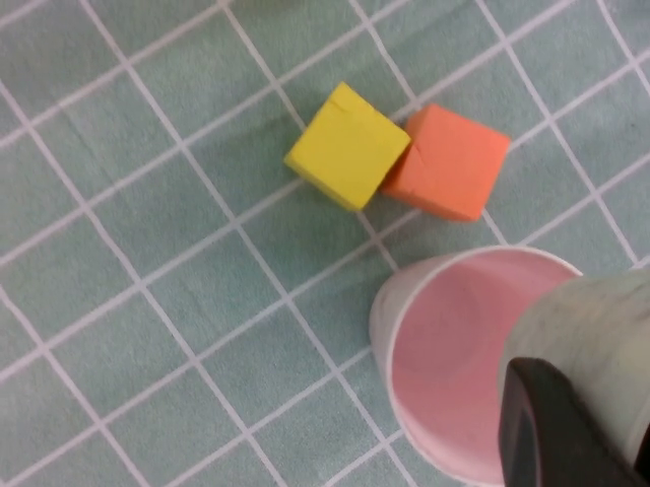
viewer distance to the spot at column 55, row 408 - 270 mm
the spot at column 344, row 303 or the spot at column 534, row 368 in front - the spot at column 534, row 368
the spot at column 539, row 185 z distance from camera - 298 mm
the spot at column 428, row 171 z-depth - 251 mm
